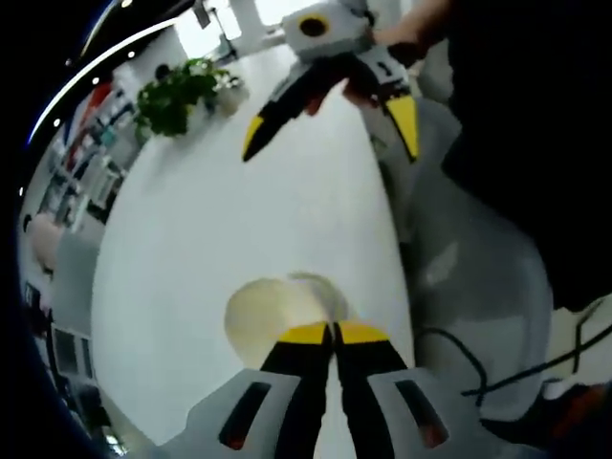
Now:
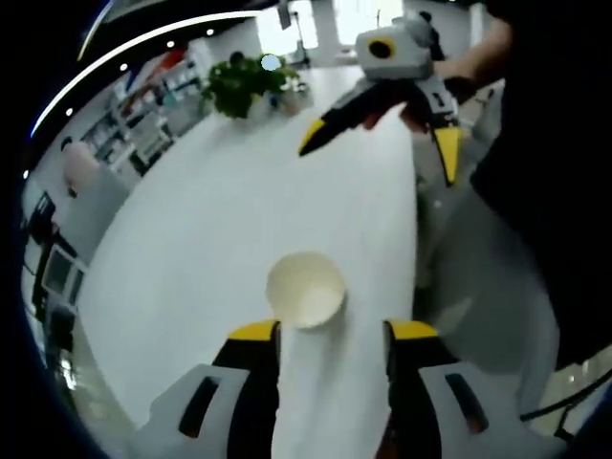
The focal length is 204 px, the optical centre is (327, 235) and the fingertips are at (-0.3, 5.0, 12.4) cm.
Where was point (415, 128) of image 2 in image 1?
[363, 103]
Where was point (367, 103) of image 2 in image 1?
[306, 88]
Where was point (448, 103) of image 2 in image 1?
[395, 72]
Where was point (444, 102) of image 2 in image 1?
[391, 71]
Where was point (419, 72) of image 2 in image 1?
[358, 43]
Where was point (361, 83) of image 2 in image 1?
[297, 68]
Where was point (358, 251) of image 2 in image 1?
[333, 243]
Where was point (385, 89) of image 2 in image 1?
[324, 68]
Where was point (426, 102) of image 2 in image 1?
[370, 74]
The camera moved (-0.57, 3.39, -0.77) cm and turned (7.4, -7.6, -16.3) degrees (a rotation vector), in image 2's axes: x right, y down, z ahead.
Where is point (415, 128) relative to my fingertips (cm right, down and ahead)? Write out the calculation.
Match in image 1: (363, 103)
Lens distortion: too large to triangulate
Depth by eye ≈ 22.0 cm
Right of the camera ≈ 11.3 cm
Down from the camera ≈ -13.8 cm
From the fingertips = (right, down, depth) − fingertips = (11.3, -13.8, 22.0) − (-0.3, 5.0, 12.4) = (11.6, -18.8, 9.6) cm
If I closed now, would that point be between the fingertips? no
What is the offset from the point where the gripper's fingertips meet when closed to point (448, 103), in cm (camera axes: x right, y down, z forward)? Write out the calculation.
Match in image 1: (395, 72)
Lens distortion: too large to triangulate
Depth by eye ≈ 13.6 cm
Right of the camera ≈ 11.2 cm
Down from the camera ≈ -12.3 cm
From the fingertips = (right, down, depth) − fingertips = (11.2, -12.3, 13.6) − (-0.3, 5.0, 12.4) = (11.5, -17.3, 1.2) cm
If I closed now, would that point be between the fingertips? no
